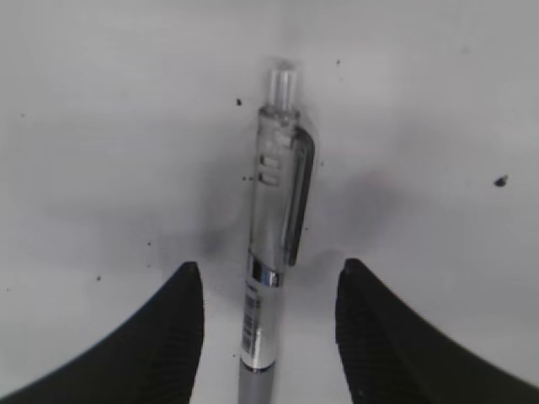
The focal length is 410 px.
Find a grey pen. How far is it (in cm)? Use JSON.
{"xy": [285, 147], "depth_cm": 10.5}
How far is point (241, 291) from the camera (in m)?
0.134
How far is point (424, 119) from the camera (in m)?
0.110
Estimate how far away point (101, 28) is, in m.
0.104
